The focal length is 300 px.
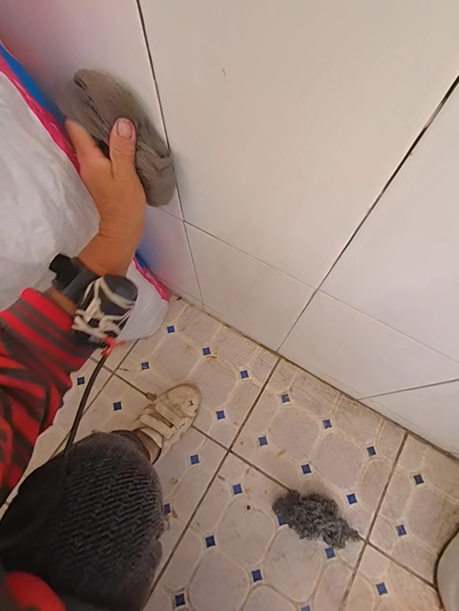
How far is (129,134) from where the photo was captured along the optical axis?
283 mm

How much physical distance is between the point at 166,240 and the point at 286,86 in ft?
1.373

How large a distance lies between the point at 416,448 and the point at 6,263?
0.776 metres

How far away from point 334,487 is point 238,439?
0.688 feet

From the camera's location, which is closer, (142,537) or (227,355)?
(142,537)

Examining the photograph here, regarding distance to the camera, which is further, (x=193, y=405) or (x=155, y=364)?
(x=155, y=364)

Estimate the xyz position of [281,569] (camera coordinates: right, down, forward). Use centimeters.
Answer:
(9.6, 49.3, 56.2)

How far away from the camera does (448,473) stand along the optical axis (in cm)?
61.5

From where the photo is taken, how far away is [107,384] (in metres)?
0.680

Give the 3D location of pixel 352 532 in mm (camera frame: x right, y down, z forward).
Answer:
(229, 422, 560)

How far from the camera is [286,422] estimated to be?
645 millimetres

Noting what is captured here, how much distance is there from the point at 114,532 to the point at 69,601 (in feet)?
0.143

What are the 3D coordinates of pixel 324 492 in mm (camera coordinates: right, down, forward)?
(188, 371, 600)

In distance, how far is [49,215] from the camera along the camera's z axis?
311mm

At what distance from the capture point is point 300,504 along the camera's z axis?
0.565 metres

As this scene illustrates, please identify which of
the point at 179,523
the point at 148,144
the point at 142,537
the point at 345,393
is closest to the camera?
the point at 142,537

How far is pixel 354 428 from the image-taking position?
640mm

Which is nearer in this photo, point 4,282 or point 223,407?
point 4,282

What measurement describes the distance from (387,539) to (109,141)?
2.566 ft

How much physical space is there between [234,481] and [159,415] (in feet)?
0.658

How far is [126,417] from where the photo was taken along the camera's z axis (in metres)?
0.655

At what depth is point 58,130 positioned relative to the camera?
28.9cm

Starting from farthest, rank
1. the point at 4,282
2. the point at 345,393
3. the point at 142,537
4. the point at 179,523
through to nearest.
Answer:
the point at 345,393 > the point at 179,523 > the point at 4,282 > the point at 142,537
